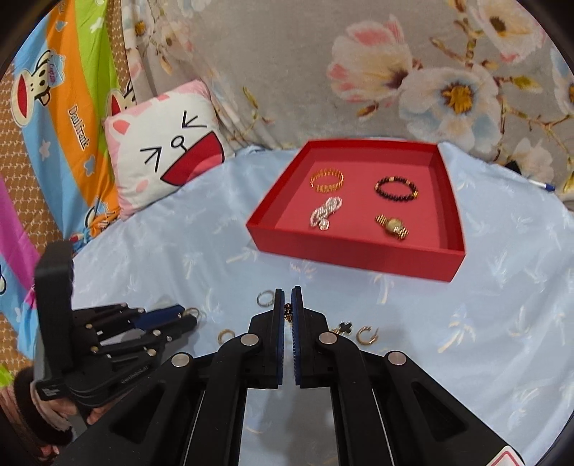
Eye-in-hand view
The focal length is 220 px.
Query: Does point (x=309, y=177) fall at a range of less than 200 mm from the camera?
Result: no
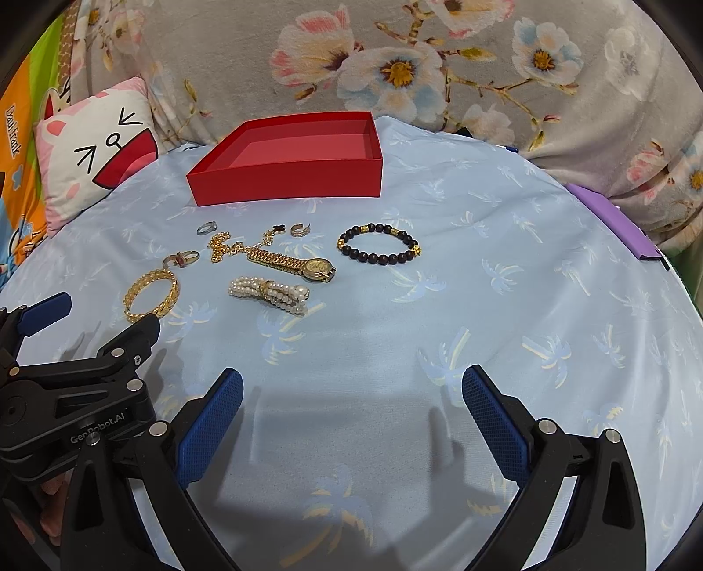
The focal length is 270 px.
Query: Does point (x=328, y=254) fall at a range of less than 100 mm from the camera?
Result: no
